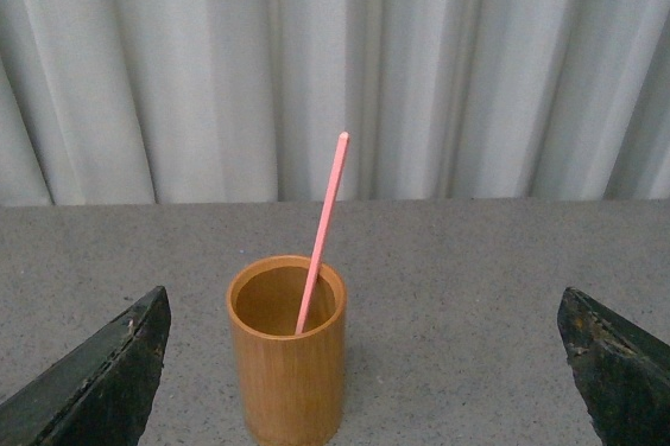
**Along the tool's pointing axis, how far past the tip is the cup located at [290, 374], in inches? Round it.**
5 in in the pointing direction.

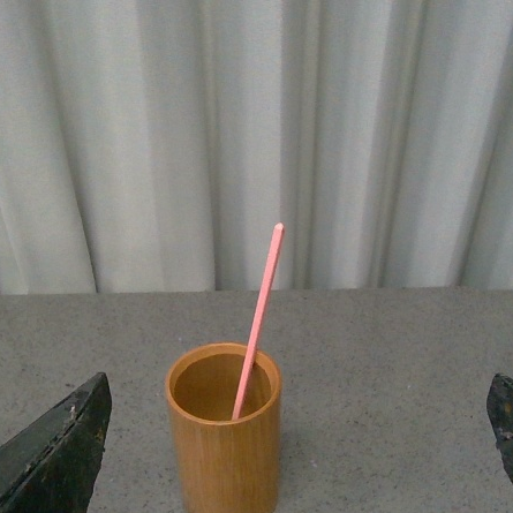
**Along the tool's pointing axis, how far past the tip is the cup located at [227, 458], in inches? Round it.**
5 in in the pointing direction.

